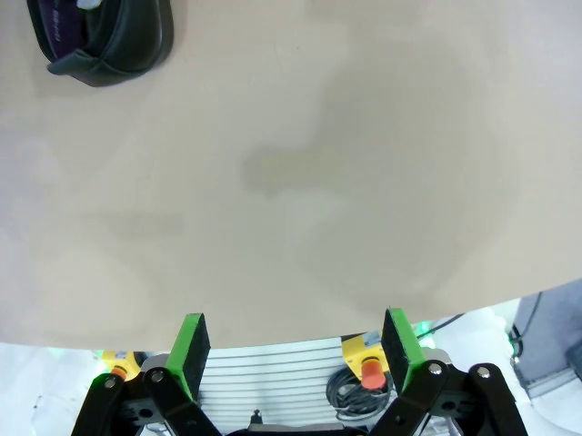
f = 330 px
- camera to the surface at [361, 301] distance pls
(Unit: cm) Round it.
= 34
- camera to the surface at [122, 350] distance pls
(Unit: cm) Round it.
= 40
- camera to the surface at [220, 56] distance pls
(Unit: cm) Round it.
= 22
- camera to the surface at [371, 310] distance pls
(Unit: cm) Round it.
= 34
